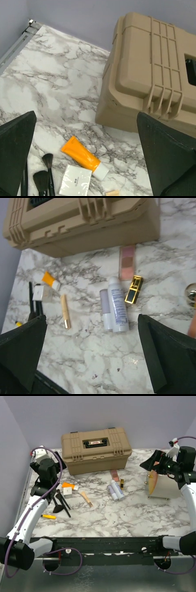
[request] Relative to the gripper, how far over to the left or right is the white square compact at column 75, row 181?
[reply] 29 millimeters left
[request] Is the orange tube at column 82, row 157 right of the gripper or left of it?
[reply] left
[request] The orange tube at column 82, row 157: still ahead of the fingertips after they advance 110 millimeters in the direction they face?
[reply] no
